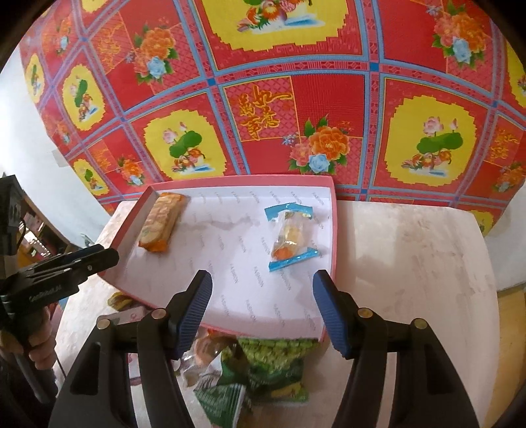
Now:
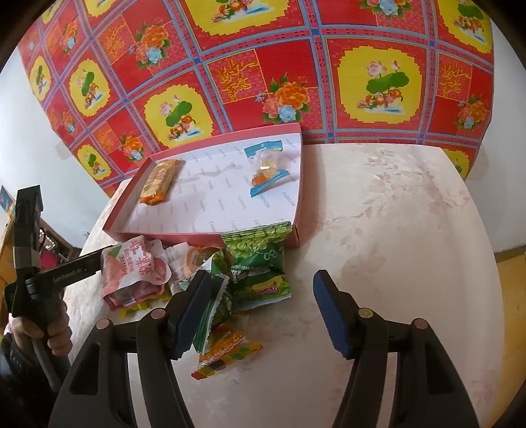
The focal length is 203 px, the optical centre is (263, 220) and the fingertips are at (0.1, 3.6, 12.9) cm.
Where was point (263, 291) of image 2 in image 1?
[281, 398]
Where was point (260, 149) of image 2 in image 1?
[284, 210]
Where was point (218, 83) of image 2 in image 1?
[237, 115]
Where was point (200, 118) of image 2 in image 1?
[211, 153]
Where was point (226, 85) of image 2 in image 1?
[247, 119]
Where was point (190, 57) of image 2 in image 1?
[203, 76]
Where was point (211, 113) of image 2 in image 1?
[225, 149]
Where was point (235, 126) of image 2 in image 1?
[253, 168]
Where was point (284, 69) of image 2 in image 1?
[325, 109]
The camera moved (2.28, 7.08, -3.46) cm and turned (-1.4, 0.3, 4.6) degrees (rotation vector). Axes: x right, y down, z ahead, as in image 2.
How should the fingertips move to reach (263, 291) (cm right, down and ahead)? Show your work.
Same point in image 1: (281, 398)
Lens distortion: too large to triangulate
Depth ≈ 14.2 cm
Right of the camera ≈ 0.0 cm
Down from the camera ≈ 5.2 cm
Offset = (right, down, depth) − fingertips = (0.0, 5.2, 14.2) − (0.1, 3.6, 12.9) = (-0.1, 1.6, 1.3) cm
Between the fingers? maybe
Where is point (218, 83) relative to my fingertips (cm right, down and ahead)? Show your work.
Same point in image 1: (237, 115)
Lens distortion: too large to triangulate
Depth ≈ 21.8 cm
Right of the camera ≈ -5.9 cm
Down from the camera ≈ -18.0 cm
Offset = (right, down, depth) − fingertips = (-5.9, -18.0, 21.8) − (0.1, 3.6, 12.9) = (-6.0, -21.6, 8.9) cm
Between the fingers? no
